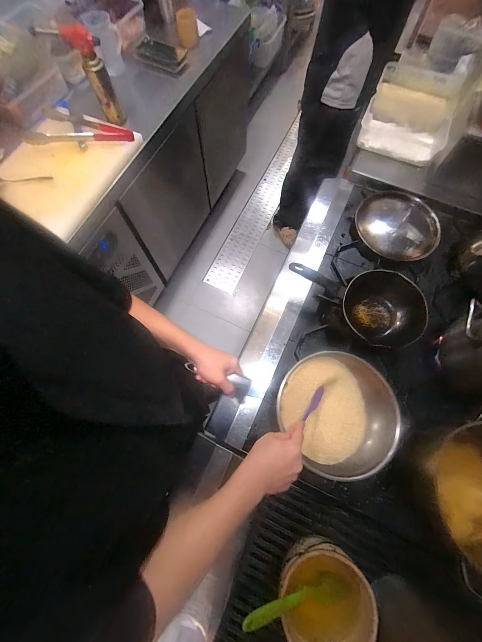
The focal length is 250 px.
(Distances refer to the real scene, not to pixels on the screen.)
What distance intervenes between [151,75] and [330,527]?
1676 millimetres

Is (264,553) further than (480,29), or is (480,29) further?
(480,29)

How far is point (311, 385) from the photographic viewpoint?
0.577m

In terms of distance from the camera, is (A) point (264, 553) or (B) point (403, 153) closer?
(A) point (264, 553)

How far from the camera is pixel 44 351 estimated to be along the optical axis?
16.46 inches

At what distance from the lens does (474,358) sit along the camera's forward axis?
601mm

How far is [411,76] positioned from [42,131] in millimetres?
1276

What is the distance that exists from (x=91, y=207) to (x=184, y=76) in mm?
703

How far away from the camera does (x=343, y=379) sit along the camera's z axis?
1.904 ft

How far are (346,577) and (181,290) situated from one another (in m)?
1.409

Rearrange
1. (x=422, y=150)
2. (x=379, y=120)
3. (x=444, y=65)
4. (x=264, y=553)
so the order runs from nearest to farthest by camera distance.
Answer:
(x=264, y=553) → (x=422, y=150) → (x=379, y=120) → (x=444, y=65)

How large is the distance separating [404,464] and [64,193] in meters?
1.254

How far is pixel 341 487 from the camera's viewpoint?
1.859 feet

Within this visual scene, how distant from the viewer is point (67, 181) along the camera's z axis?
83.9 cm

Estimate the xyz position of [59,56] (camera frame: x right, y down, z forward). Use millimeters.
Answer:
(-661, -966, 901)

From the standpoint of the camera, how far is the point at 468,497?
539 mm

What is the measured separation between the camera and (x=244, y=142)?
4.752ft

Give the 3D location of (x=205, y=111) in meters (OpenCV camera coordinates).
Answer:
(-0.187, -1.109, 1.311)

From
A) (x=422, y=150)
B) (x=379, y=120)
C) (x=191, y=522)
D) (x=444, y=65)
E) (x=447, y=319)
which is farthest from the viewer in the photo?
(x=444, y=65)

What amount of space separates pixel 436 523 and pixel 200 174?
5.478 feet

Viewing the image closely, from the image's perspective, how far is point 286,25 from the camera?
1.909m

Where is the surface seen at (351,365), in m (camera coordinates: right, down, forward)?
(0.260, 0.105, 0.582)

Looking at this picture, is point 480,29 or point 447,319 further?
point 480,29
